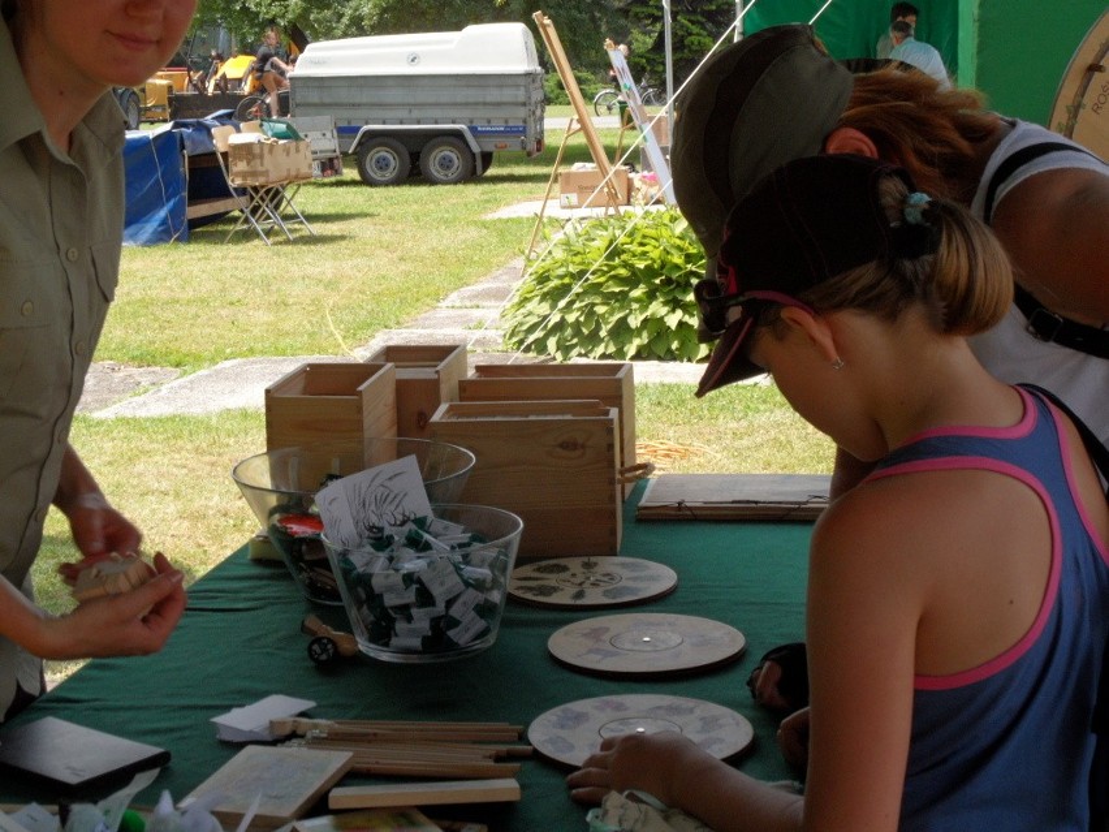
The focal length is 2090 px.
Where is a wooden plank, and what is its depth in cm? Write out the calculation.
Location: (426, 793)
Endpoints: (328, 798), (518, 789)
Apparent size = sqrt((518 - 328)^2 + (798 - 789)^2) = 190 px
True size: about 19.1 cm
Depth = focal length * true size / apparent size = 2090 * 19.1 / 190 = 210.1 cm
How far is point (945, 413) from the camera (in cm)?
189.5
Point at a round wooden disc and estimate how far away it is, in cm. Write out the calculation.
Location: (637, 718)
Endpoints: (527, 728), (749, 723)
Apparent size = sqrt((749 - 527)^2 + (728 - 723)^2) = 222 px
True size: about 24.4 cm
Depth = focal length * true size / apparent size = 2090 * 24.4 / 222 = 229.7 cm
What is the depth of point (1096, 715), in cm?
188.5
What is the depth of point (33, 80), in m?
2.414
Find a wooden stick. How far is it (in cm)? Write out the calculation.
Location: (417, 748)
Endpoints: (289, 742), (531, 750)
Apparent size = sqrt((531 - 289)^2 + (750 - 742)^2) = 242 px
True size: about 26.0 cm
Depth = focal length * true size / apparent size = 2090 * 26.0 / 242 = 224.5 cm
